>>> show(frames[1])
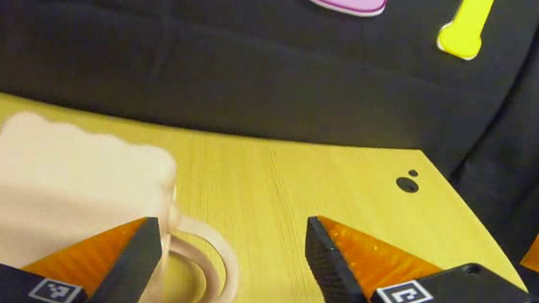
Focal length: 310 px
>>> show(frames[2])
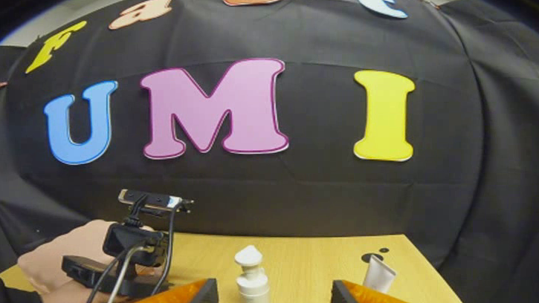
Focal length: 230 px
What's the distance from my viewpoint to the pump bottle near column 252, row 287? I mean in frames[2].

0.244 meters.

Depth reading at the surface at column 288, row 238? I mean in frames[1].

0.482 meters.

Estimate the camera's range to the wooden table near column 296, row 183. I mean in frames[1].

0.582 meters.

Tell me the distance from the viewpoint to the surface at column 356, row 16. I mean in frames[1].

0.433 meters.

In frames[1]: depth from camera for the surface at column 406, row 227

0.556 meters.

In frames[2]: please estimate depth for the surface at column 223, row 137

0.522 meters.

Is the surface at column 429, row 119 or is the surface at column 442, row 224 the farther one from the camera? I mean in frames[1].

The surface at column 429, row 119.

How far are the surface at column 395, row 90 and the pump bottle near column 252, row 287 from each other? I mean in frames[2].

0.562 meters.

